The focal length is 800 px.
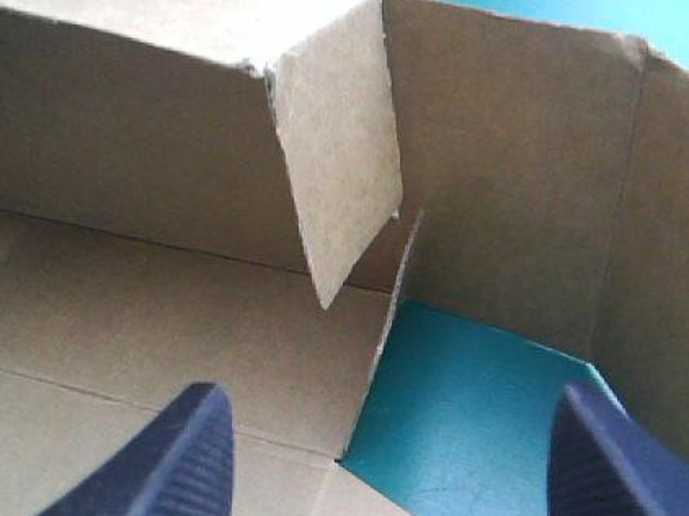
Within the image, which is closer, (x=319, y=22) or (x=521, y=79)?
(x=319, y=22)

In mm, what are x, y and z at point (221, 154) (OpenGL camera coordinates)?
(-61, 52, -404)

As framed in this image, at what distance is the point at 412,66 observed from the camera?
12.51 inches

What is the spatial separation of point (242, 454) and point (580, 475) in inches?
11.74

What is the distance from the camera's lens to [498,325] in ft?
1.362

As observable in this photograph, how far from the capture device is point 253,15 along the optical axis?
27.3 cm

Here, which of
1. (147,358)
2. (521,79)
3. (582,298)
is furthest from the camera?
(147,358)

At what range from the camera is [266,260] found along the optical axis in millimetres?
455

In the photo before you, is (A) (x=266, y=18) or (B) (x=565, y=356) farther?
(B) (x=565, y=356)

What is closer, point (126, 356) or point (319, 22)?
point (319, 22)

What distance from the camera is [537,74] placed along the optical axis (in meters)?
0.298

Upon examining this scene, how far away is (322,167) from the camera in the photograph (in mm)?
289

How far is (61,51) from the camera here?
38.9cm

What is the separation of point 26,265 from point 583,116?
326 millimetres

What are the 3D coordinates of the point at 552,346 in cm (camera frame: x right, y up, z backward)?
(10.5, -4.5, -40.7)

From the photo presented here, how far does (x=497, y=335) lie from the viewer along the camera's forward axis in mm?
414

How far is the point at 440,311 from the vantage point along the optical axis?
428 mm

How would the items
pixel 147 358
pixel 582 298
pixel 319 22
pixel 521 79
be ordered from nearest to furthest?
1. pixel 319 22
2. pixel 521 79
3. pixel 582 298
4. pixel 147 358

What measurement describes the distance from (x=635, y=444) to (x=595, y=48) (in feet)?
0.698

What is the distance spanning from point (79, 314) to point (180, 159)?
105 mm

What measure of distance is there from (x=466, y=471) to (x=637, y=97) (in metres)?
0.182

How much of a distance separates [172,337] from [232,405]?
0.056 m

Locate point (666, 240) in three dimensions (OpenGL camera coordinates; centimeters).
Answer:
(12.1, 0.6, -29.9)
